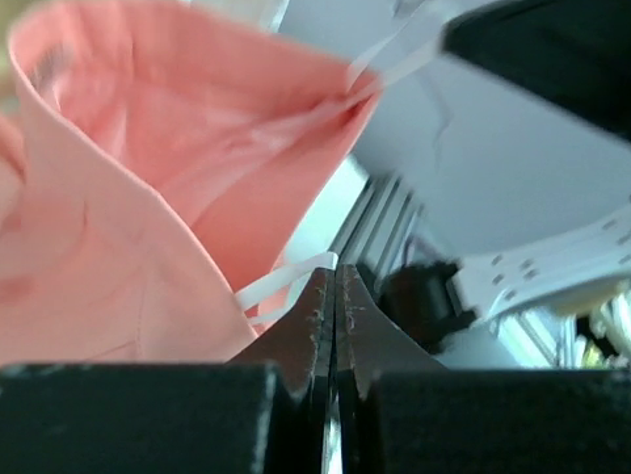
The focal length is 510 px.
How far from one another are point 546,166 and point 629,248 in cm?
28.4

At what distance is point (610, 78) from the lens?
189mm

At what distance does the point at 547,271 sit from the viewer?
46.9cm

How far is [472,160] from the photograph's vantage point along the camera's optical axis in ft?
2.425

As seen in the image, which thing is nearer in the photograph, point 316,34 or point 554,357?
point 316,34

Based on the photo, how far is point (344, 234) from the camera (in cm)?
66.2

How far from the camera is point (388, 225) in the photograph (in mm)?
740

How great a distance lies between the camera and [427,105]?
714 mm

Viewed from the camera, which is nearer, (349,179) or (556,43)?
(556,43)

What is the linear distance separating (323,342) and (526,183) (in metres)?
0.712

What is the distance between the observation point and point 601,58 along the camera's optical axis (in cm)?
18.6

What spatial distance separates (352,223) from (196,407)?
655 mm

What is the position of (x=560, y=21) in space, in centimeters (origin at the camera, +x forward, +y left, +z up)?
(18.3, -9.2, 8.0)

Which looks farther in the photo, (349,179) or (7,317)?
(349,179)

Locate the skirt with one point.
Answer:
(114, 198)

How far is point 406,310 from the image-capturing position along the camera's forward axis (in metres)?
0.485

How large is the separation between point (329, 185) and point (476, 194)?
245mm

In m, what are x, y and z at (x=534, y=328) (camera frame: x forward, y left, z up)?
(0.946, -0.411, -0.172)
